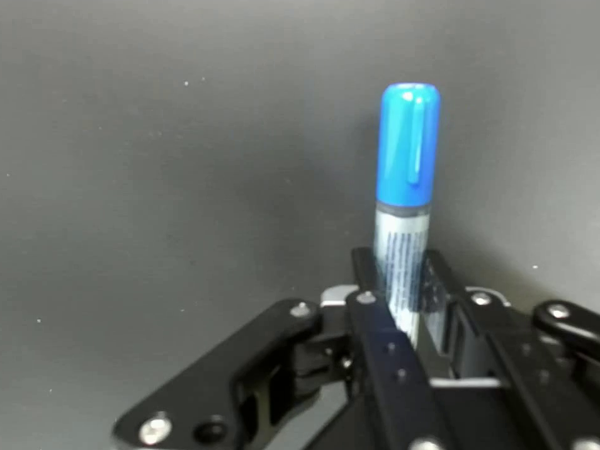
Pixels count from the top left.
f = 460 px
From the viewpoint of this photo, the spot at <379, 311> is 0.12 metres away.
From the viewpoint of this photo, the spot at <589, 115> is 0.20 metres away.
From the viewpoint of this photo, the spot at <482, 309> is 0.12 metres away.
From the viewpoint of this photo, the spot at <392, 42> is 0.19 metres away.
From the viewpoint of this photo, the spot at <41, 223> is 0.23 metres away.
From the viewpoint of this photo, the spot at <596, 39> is 0.19 metres away.
